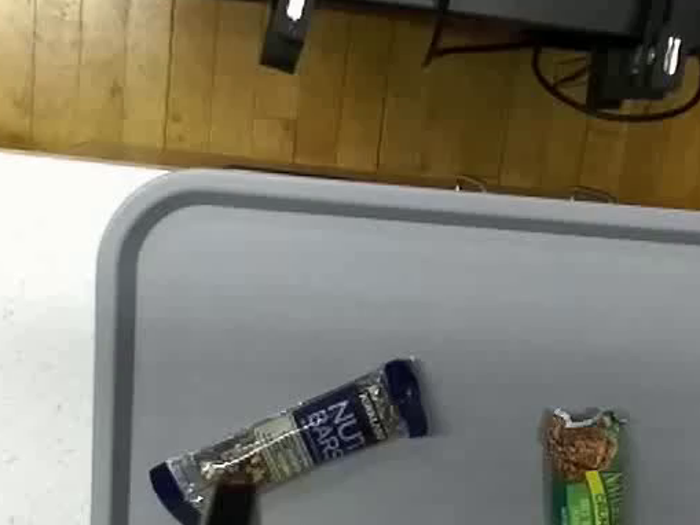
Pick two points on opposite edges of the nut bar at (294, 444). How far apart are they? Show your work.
True size ≈ 16.3 cm
Edges: (159, 501), (421, 392)
Apparent size = √((421 - 159)² + (501 - 392)²) = 284 px
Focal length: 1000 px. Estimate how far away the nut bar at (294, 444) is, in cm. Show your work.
Depth = focal length · true size / apparent size = 1000 · 16.3 / 284 = 57.4 cm
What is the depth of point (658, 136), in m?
1.447
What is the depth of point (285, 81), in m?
1.380
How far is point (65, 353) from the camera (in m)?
0.561
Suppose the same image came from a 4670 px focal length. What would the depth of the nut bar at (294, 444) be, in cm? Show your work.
Depth = focal length · true size / apparent size = 4670 · 16.3 / 284 = 268.0 cm
